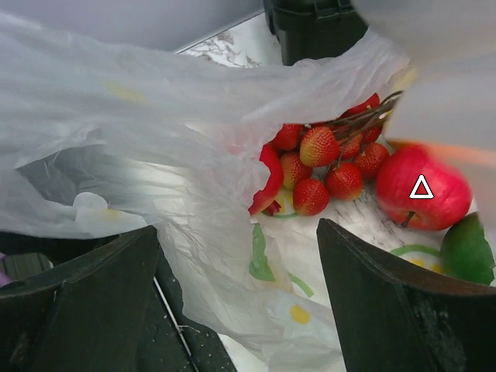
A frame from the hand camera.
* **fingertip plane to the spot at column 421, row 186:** 3.2 inches.
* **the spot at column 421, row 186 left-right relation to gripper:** Right.
